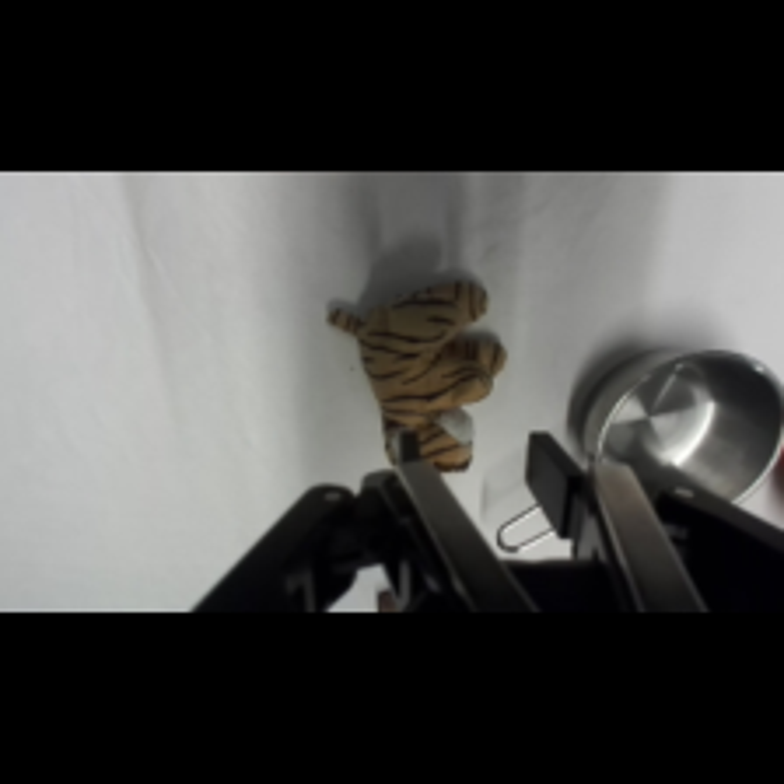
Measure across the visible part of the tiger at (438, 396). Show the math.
Real size ≈ 11.9 cm
Opposite edges: (404, 299), (465, 471)
Apparent size = √((465 − 404)² + (471 − 299)²) = 182 px
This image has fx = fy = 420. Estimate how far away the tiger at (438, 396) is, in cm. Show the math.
Depth = focal length × real size / apparent size = 420 × 11.9 / 182 = 27.5 cm
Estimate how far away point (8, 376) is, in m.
0.300
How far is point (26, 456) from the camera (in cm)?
32.1
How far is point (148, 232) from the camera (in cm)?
27.5
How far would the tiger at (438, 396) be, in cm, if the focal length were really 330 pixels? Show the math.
Depth = focal length × real size / apparent size = 330 × 11.9 / 182 = 21.6 cm
